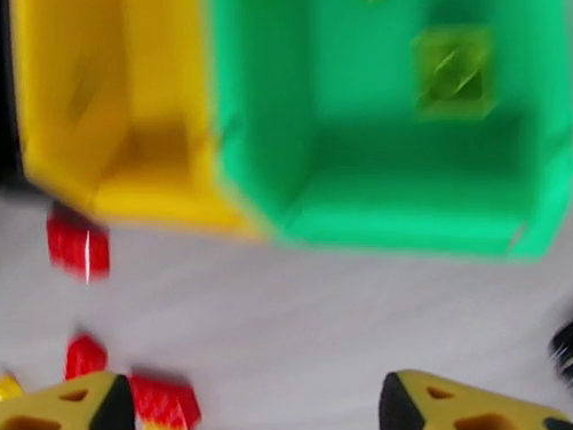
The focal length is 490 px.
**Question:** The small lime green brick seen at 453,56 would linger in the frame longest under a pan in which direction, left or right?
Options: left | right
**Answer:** right

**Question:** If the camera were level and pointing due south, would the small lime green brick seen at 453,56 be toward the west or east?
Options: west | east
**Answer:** west

